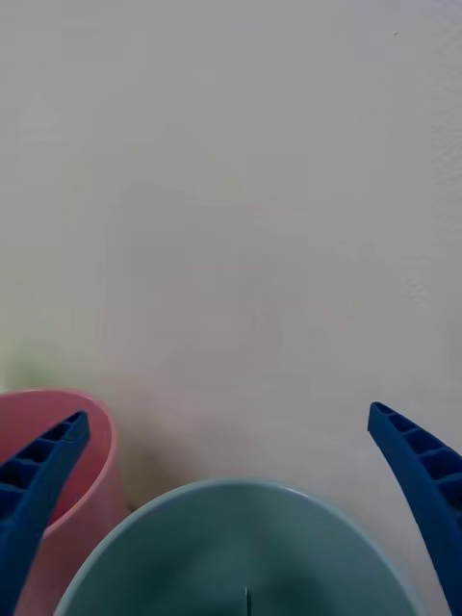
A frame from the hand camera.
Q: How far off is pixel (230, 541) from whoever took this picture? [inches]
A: ~9.7 inches
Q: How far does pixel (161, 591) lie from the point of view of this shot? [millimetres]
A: ~239 millimetres
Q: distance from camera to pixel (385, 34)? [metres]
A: ~0.185 metres
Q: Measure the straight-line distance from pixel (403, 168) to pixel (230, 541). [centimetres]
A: ~24.7 centimetres
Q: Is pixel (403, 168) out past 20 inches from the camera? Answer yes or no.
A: no
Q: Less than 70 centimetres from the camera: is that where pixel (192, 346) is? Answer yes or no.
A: yes
